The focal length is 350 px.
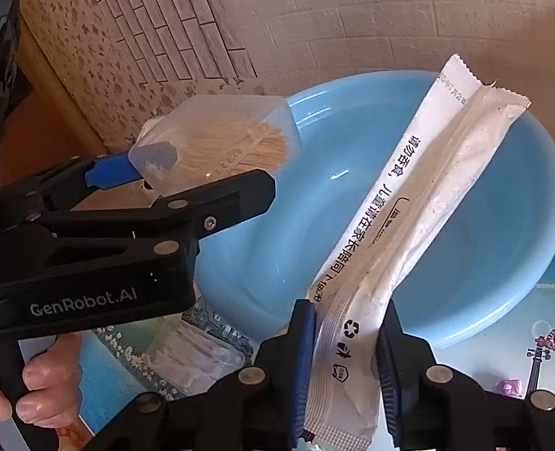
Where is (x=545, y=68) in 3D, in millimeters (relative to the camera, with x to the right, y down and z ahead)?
(463, -287, 429)

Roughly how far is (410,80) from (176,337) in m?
0.30

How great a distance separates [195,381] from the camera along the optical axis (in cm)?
23.7

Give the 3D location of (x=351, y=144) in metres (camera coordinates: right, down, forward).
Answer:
(0.069, -0.077, 0.317)

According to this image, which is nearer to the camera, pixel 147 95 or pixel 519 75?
pixel 519 75

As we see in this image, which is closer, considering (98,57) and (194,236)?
(194,236)

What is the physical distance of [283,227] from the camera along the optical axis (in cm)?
31.2

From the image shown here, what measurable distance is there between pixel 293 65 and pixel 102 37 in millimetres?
925

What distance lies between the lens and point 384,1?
1.745 ft

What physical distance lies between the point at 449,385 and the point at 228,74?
3.370ft

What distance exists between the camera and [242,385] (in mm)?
74

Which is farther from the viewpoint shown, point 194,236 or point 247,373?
point 194,236

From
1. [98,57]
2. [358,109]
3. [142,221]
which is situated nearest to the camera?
[142,221]

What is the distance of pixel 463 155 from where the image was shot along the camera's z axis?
0.12 m

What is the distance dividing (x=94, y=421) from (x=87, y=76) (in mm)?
1747

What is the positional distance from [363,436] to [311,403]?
0.066 ft

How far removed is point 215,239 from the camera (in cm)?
23.3

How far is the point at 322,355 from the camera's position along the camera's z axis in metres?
0.11

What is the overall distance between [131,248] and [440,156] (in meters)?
0.11

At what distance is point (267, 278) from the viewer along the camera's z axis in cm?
26.4

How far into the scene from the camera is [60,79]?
1.70m

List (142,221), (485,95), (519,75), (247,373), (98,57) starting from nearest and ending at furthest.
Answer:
(247,373) < (142,221) < (485,95) < (519,75) < (98,57)

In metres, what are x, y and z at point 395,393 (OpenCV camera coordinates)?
(0.025, 0.039, 0.069)
